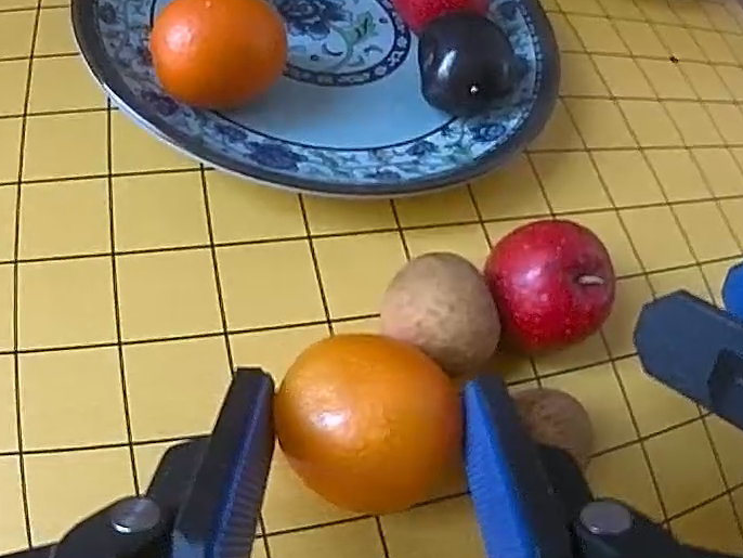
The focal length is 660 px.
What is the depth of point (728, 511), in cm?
14.2
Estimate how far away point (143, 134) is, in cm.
16.5
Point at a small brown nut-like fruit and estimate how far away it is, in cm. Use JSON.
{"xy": [555, 420], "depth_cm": 12.6}
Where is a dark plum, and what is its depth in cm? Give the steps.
Location: (468, 63)
Edge pixels: (439, 18), (491, 110)
Apparent size = √((491 - 439)² + (110 - 18)²) = 106 px
True size ≈ 2.9 cm
Distance = focal length × true size / apparent size = 660 × 2.9 / 106 = 18.1 cm
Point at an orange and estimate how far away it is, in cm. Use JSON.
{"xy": [368, 420], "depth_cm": 10.8}
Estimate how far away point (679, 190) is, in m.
0.20
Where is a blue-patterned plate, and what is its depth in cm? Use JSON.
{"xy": [347, 172], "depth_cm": 16.2}
